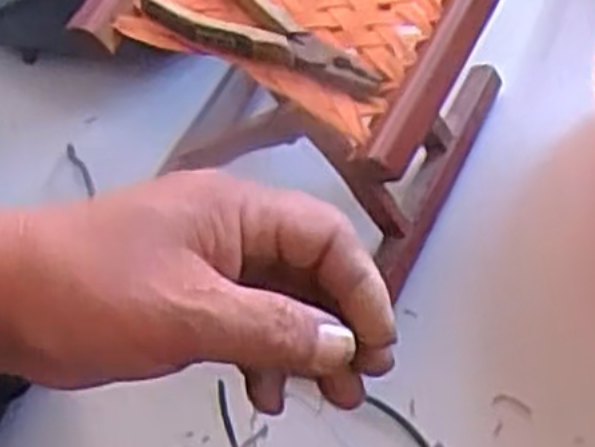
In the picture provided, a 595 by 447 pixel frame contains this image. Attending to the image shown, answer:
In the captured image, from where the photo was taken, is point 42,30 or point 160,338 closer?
point 160,338

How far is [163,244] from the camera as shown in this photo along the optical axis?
0.323 m

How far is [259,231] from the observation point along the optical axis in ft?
1.136

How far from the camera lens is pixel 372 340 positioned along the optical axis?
1.162 feet

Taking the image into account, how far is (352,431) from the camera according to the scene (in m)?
0.843

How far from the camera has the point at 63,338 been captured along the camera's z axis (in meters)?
0.321

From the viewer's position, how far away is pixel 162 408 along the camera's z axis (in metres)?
0.865

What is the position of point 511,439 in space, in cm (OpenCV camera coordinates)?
(17.9, 18.0, 84.7)

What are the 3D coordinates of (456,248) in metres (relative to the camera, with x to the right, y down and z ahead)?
(0.148, 0.023, 0.929)

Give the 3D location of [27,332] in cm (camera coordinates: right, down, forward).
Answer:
(-8.6, 3.5, 32.1)

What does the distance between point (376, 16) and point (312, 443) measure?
1.194 feet

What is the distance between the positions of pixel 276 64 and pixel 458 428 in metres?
0.363

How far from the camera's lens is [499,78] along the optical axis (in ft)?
3.257

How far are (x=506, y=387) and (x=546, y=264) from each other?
0.129 metres

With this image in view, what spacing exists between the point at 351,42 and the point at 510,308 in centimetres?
33.2

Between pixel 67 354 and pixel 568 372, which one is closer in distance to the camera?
pixel 67 354

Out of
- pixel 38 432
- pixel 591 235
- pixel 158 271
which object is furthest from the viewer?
pixel 591 235

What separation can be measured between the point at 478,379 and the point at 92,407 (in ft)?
1.086

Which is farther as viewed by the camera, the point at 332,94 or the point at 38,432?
the point at 38,432

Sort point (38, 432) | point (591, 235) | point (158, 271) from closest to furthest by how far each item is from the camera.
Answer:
point (158, 271) → point (38, 432) → point (591, 235)

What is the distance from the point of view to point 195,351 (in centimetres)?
32.4

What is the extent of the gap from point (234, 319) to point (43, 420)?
0.581 metres

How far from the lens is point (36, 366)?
341mm
